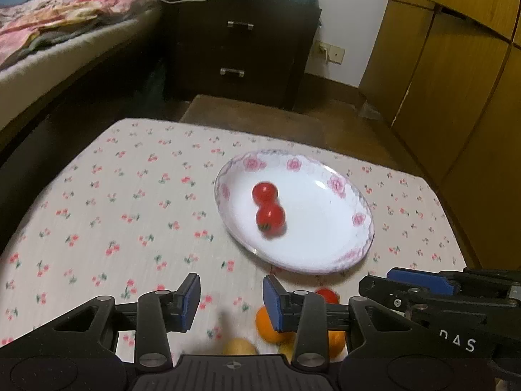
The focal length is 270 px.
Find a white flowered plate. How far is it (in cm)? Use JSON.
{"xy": [328, 234], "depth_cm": 29.9}
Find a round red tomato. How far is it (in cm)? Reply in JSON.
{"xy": [265, 192], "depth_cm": 29.6}
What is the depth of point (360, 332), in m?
0.07
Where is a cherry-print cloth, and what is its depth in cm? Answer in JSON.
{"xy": [127, 220], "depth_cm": 27.3}
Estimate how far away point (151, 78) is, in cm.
83.6
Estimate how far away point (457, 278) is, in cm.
14.0
